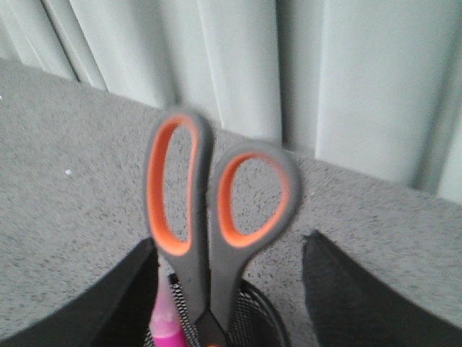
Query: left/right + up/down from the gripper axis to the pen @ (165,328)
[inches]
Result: 1.3 inches left and 2.4 inches down
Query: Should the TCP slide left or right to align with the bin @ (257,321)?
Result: right
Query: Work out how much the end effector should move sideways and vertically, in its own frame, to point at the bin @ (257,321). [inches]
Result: 0.4 inches right and 2.3 inches down
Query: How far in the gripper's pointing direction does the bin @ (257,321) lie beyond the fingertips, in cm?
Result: around 3.6 centimeters
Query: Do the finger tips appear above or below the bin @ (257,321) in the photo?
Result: above
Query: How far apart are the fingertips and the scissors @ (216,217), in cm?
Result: around 2.7 centimeters
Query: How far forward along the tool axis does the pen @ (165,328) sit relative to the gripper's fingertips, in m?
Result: around 0.033 meters
